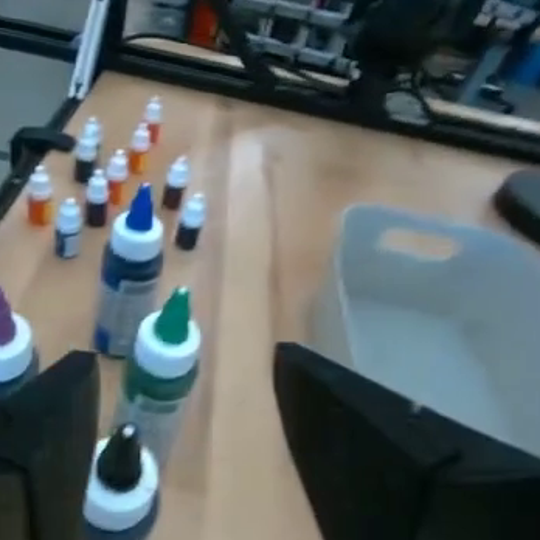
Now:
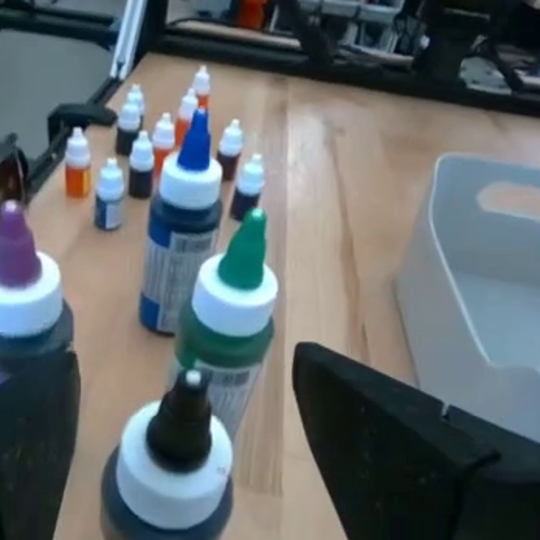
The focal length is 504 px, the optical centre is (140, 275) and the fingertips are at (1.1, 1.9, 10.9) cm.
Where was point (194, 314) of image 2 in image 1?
[135, 359]
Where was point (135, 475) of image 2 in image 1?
[87, 494]
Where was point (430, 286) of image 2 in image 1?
[332, 316]
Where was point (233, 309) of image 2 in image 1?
[165, 358]
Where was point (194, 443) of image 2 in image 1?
[128, 473]
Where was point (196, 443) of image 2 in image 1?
[129, 474]
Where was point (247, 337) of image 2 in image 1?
[175, 378]
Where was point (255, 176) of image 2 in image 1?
[196, 211]
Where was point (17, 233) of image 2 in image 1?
out of view
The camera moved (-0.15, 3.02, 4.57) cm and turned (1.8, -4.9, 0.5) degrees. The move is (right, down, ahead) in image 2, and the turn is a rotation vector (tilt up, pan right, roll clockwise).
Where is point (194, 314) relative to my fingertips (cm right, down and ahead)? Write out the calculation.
Match in image 1: (135, 359)
Lens distortion: small
Corrected for the turn = (135, 359) rotated by (-1.8, 4.9, -0.5) degrees = (179, 375)
Parallax in y = 375 - 314 = 61 px
Pixels from centre = 375 - 275 = 100 px
Depth = (focal length * move down - pixels from centre * move ahead) / parallax = (504 * 3.02 - 100 * 4.57) / 61 = (1522.08 - 457) / 61 = 1065.08 / 61 = 17.5 cm
Right of the camera = (x - centre x) * depth / focal length = (194 - 140) * 17.5 / 504 = 1.9 cm
Down from the camera = (y - centre y) * depth / focal length = (314 - 275) * 17.5 / 504 = 1.4 cm
From the fingertips = (right, down, depth) - fingertips = (1.9, 1.4, 17.5) - (1.1, 1.9, 10.9) = (0.8, -0.5, 6.6) cm
If I closed now, would that point be between the fingertips? no
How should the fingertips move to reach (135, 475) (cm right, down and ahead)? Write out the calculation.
Match in image 1: (87, 494)
Lens distortion: small
Corrected for the turn = (87, 494) rotated by (-1.8, 4.9, -0.5) degrees = (132, 512)
Parallax in y = 512 - 475 = 37 px
Pixels from centre = 512 - 275 = 237 px
Depth = (focal length * move down - pixels from centre * move ahead) / parallax = (504 * 3.02 - 237 * 4.57) / 37 = (1522.08 - 1083.09) / 37 = 438.99 / 37 = 11.9 cm
Right of the camera = (x - centre x) * depth / focal length = (135 - 140) * 11.9 / 504 = -0.1 cm
Down from the camera = (y - centre y) * depth / focal length = (475 - 275) * 11.9 / 504 = 4.7 cm
From the fingertips = (right, down, depth) - fingertips = (-0.1, 4.7, 11.9) - (1.1, 1.9, 10.9) = (-1.2, 2.8, 1.0) cm
If I closed now, would that point be between the fingertips? no
